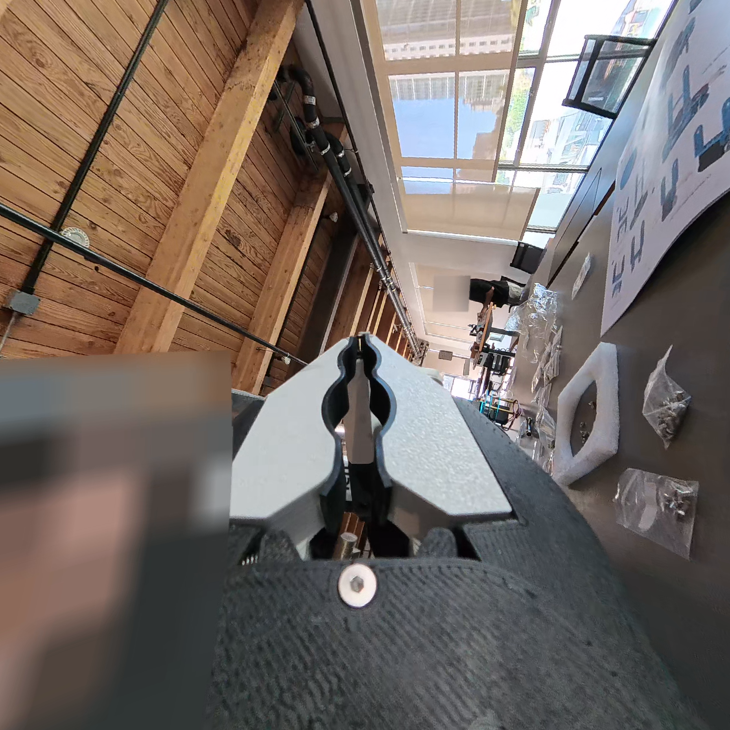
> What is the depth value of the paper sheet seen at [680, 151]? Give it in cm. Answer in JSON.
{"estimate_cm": 25.4}
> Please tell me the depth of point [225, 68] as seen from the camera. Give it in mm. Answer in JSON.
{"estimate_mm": 2456}
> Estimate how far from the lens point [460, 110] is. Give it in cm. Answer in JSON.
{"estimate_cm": 358.5}
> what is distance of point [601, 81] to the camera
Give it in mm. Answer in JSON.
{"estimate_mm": 2061}
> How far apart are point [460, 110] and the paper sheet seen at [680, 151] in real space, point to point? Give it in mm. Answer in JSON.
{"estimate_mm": 4363}
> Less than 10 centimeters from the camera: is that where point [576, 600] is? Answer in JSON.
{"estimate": true}
